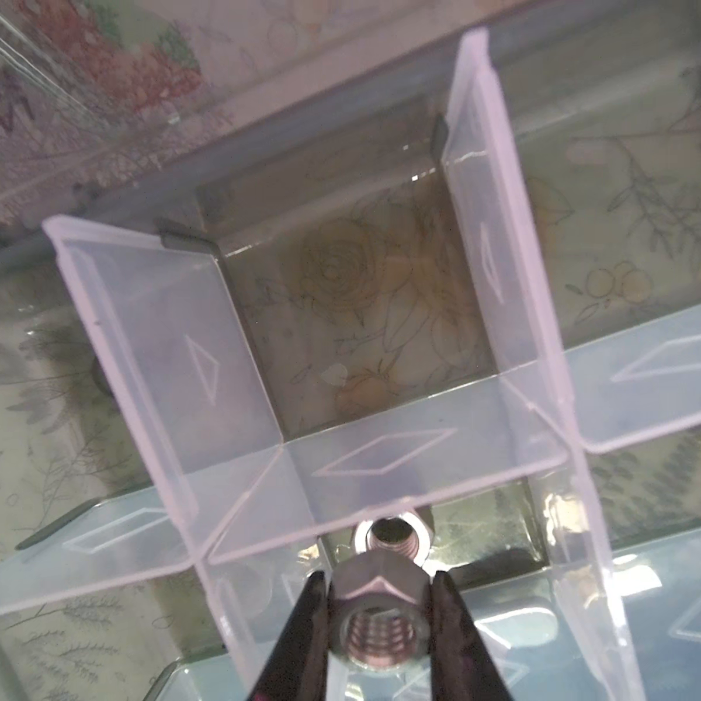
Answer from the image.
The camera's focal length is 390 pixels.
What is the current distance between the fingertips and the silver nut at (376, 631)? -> about 10 millimetres
